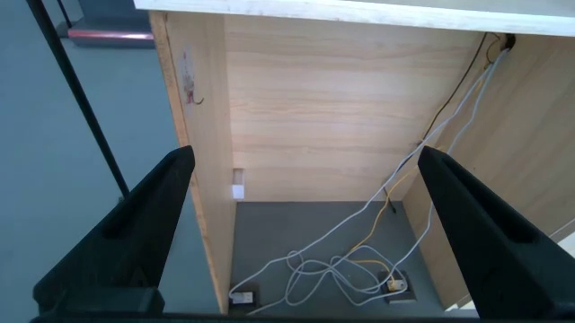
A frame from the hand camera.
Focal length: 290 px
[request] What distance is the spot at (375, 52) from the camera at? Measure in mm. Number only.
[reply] 819
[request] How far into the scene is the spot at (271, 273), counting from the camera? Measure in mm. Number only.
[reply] 1064
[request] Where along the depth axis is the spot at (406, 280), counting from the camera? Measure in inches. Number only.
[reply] 42.9
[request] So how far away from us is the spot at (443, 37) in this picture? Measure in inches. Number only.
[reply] 31.8
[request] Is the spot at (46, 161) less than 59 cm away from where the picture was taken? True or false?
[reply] false
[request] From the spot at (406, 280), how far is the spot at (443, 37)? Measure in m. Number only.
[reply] 0.811
